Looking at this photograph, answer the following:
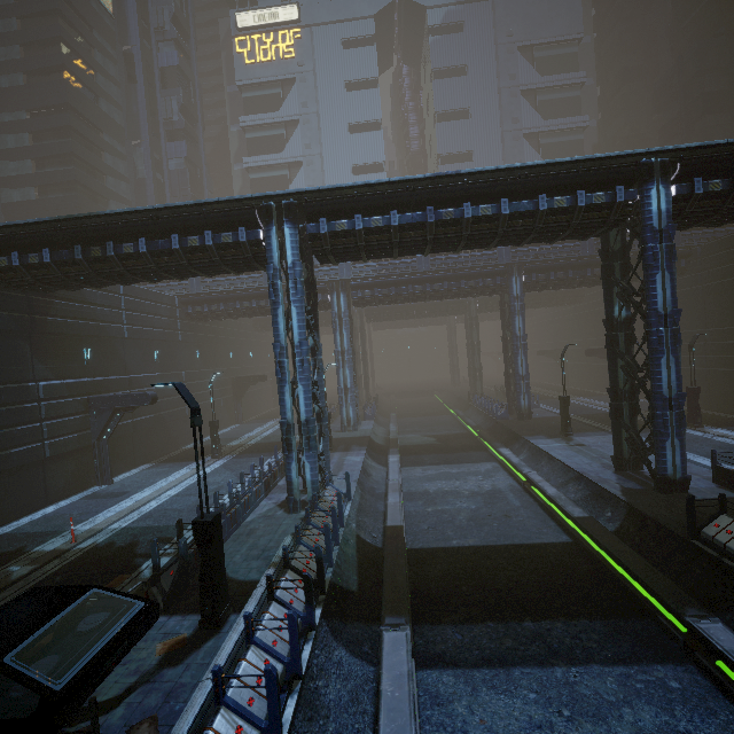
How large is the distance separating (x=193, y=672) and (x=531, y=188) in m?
16.6

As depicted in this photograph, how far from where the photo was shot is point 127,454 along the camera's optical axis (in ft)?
75.3

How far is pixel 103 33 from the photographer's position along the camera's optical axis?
4462 cm

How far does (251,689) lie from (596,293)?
147 ft

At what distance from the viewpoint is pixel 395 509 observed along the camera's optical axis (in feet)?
48.7

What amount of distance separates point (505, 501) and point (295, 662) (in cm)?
1230

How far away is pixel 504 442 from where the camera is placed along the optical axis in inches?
1006

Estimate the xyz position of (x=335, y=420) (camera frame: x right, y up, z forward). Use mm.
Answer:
(-3067, -5186, 35688)

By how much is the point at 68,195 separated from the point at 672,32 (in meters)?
73.8

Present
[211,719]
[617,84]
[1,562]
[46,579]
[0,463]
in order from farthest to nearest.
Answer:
1. [617,84]
2. [0,463]
3. [1,562]
4. [46,579]
5. [211,719]

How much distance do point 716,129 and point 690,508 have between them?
158 ft

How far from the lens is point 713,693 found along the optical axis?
278 inches

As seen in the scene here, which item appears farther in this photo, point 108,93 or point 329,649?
point 108,93

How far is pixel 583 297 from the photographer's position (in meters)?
42.5

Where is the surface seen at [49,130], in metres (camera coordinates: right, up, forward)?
(-33.81, 25.25, 39.12)

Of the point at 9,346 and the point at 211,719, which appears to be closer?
the point at 211,719

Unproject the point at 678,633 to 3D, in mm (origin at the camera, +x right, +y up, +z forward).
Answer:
(7006, -6000, 8258)

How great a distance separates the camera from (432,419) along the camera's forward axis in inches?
1501

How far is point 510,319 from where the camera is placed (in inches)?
1110

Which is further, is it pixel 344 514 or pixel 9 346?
pixel 9 346

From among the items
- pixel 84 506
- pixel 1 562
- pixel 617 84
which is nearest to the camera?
pixel 1 562

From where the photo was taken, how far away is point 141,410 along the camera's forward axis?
24.2 metres

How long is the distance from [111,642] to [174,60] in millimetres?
67349
